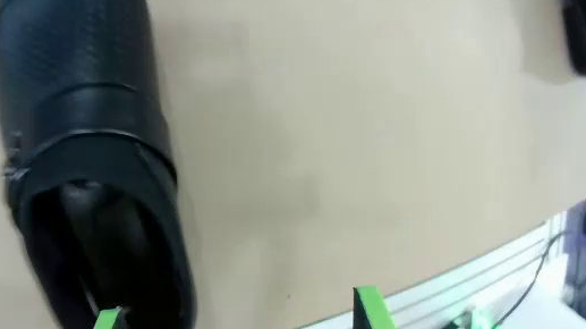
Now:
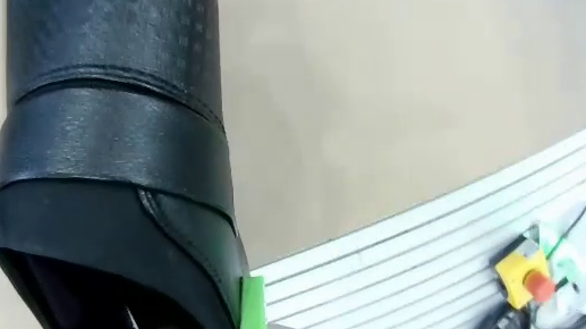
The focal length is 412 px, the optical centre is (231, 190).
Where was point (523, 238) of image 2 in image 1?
[453, 326]
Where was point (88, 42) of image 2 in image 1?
moved
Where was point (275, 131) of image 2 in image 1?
hidden
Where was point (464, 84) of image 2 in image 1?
[418, 179]
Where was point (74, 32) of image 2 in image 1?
moved
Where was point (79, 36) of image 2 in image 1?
moved
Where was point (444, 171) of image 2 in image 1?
[382, 277]
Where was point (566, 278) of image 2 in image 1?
out of view
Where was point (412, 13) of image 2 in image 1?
[369, 90]
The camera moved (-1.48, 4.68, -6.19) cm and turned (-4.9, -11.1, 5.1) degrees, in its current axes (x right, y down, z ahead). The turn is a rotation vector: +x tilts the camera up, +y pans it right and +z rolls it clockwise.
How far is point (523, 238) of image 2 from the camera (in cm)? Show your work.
In image 1: (453, 326)
Lens distortion: too large to triangulate
Estimated depth ~ 52.0 cm
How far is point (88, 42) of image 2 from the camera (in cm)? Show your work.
In image 1: it moved, so can't triangulate
Estimated depth ~ 9.7 cm
